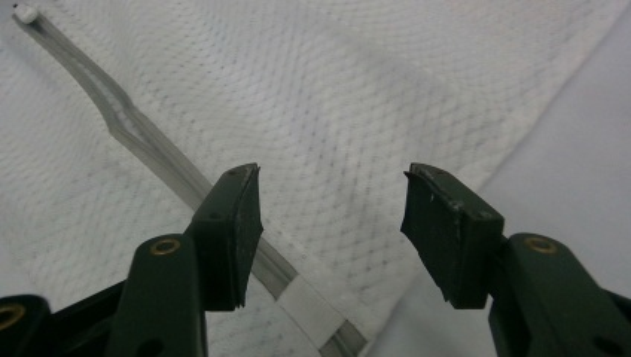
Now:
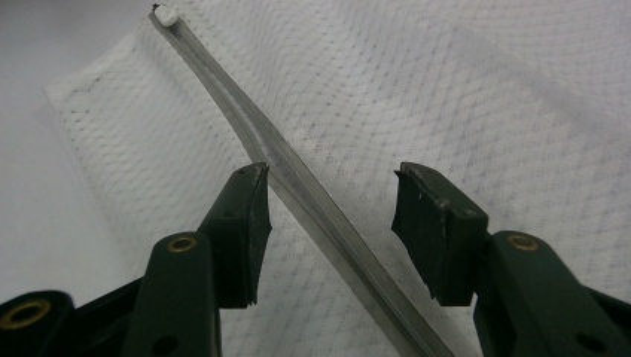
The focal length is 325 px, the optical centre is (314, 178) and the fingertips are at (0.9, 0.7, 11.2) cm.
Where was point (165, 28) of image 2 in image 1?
[27, 25]
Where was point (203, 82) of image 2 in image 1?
[69, 71]
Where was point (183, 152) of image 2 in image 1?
[55, 135]
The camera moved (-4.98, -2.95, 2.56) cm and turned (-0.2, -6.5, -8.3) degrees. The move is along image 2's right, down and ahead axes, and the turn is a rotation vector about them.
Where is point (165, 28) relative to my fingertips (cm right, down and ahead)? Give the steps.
Same point in image 1: (27, 25)
Lens distortion: small
Corrected for the turn = (27, 25) rotated by (0.2, 6.5, 8.3) degrees = (109, 2)
Shift in x = 109 - 165 = -56 px
Pixels from centre = 109 - 314 = -205 px
Depth = (focal length * move right - pixels from centre * move ahead) / shift = (325 * (-4.98) - (-205) * 2.56) / (-56) = (-1618.5 - (-524.8)) / (-56) = -1093.7 / (-56) = 19.5 cm
Right of the camera = (x - centre x) * depth / focal length = (165 - 314) * 19.5 / 325 = -8.9 cm
Down from the camera = (y - centre y) * depth / focal length = (28 - 178) * 19.5 / 325 = -9.0 cm
Offset = (right, down, depth) - fingertips = (-8.9, -9.0, 19.5) - (0.9, 0.7, 11.2) = (-9.8, -9.7, 8.3) cm
Would the fingertips close on that exact spot? no
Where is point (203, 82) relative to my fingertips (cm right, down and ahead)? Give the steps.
Same point in image 1: (69, 71)
Lens distortion: small
Corrected for the turn = (69, 71) rotated by (0.2, 6.5, 8.3) degrees = (138, 48)
Shift in x = 138 - 203 = -65 px
Pixels from centre = 138 - 314 = -176 px
Depth = (focal length * move right - pixels from centre * move ahead) / shift = (325 * (-4.98) - (-176) * 2.56) / (-65) = (-1618.5 - (-450.56)) / (-65) = -1167.94 / (-65) = 18.0 cm
Right of the camera = (x - centre x) * depth / focal length = (203 - 314) * 18.0 / 325 = -6.1 cm
Down from the camera = (y - centre y) * depth / focal length = (82 - 178) * 18.0 / 325 = -5.3 cm
Offset = (right, down, depth) - fingertips = (-6.1, -5.3, 18.0) - (0.9, 0.7, 11.2) = (-7.0, -6.0, 6.8) cm
Would the fingertips close on that exact spot? no
